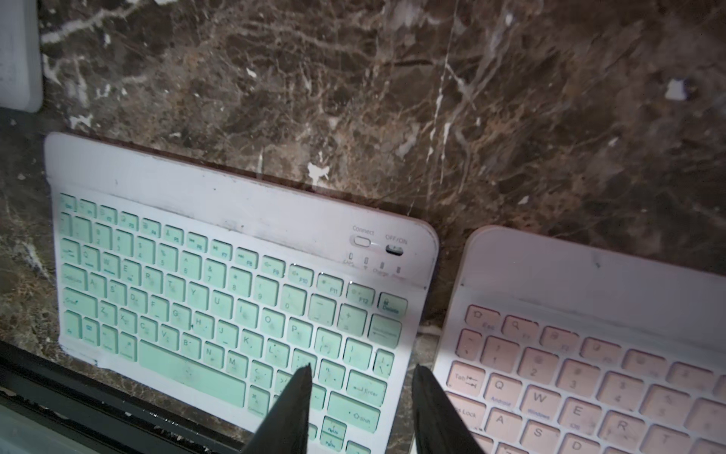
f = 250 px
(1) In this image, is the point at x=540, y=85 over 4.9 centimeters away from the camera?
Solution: yep
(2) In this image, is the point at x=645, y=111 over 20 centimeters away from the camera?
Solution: nope
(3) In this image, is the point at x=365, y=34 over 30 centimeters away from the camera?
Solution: nope
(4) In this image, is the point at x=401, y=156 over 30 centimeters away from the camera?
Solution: nope
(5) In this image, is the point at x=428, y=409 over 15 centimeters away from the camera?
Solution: nope
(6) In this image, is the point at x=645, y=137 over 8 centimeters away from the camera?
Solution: yep
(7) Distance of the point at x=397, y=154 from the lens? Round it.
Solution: Close to 12 centimeters.
